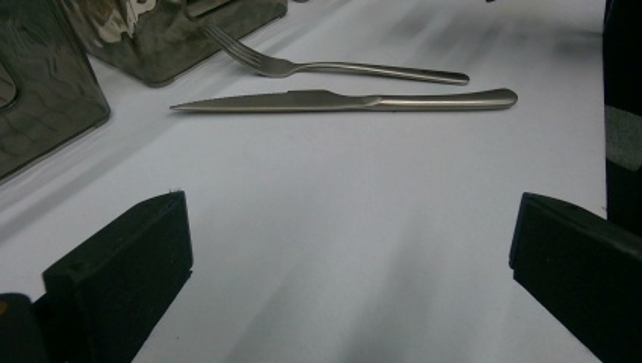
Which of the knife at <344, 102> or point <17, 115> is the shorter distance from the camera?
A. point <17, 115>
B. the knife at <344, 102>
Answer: A.
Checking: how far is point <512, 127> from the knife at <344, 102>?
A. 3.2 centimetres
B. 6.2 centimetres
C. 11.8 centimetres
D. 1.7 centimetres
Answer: C.
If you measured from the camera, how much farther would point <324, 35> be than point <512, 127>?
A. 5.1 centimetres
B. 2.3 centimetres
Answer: A.
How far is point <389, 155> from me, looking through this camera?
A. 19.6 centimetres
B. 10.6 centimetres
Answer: A.
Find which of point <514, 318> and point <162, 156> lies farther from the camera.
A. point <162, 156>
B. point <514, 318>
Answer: A.
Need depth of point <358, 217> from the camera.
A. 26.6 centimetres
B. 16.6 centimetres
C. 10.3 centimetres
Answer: B.
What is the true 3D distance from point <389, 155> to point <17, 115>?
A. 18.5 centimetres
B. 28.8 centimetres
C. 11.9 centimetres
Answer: A.
